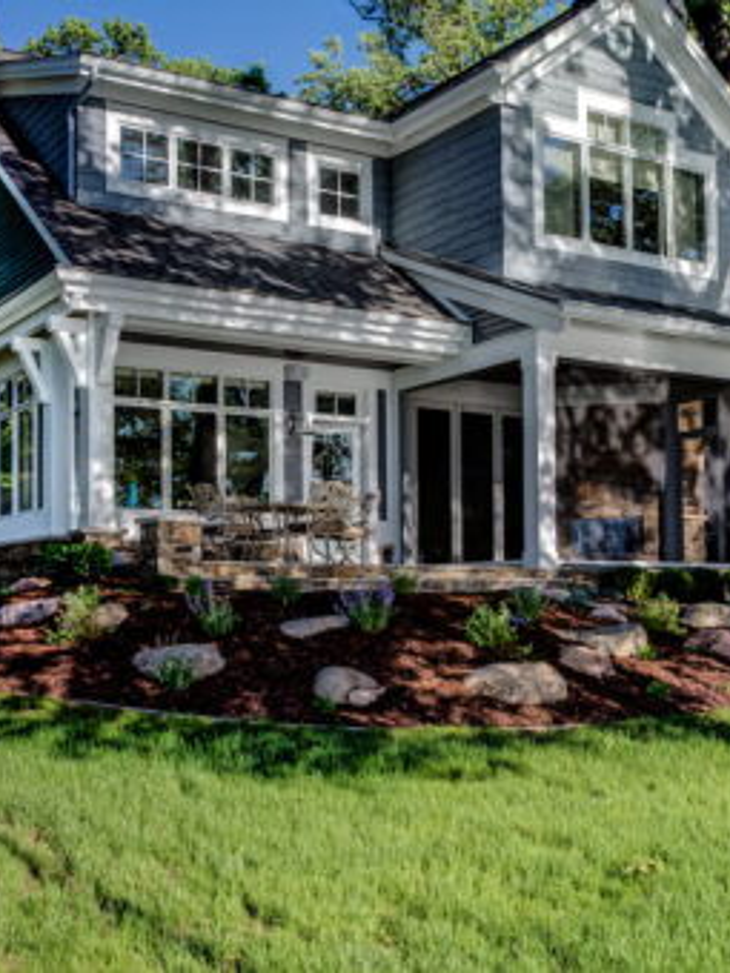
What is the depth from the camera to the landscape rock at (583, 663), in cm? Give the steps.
Edge pixels: (558, 656), (615, 668)
True size across the view ~ 38.7 cm
Apparent size = sqrt((615 - 558)**2 + (668 - 656)**2) = 58 px
Focal length ~ 1220 px
Depth = focal length * true size / apparent size = 1220 * 38.7 / 58 = 814.0 cm
